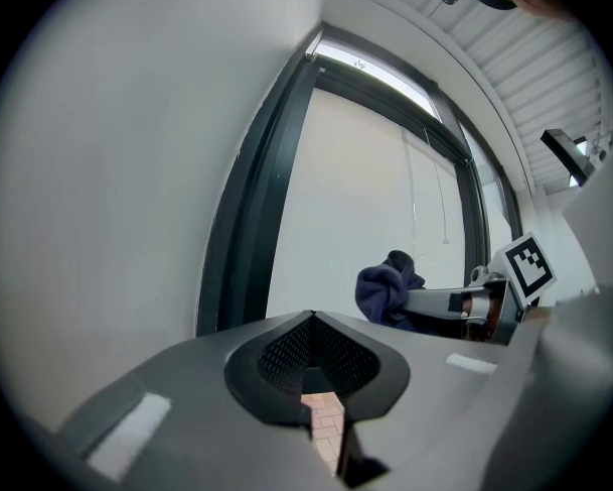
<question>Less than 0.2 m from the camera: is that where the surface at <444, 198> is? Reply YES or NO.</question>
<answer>NO</answer>
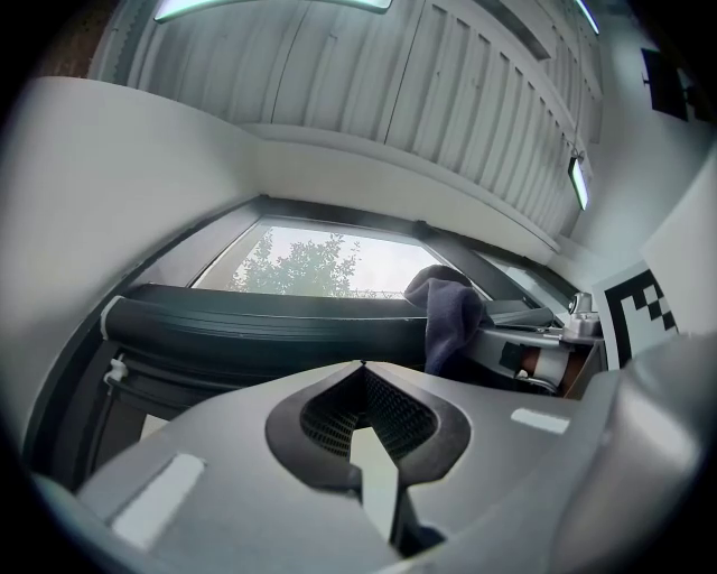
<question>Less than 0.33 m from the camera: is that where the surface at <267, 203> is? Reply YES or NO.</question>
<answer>NO</answer>
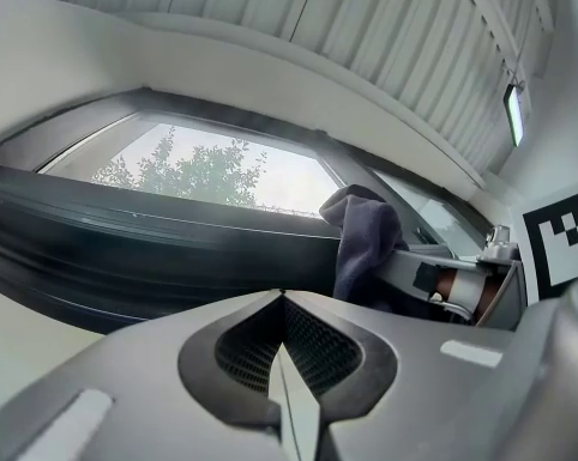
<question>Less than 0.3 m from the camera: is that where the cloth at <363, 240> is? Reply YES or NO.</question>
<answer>YES</answer>
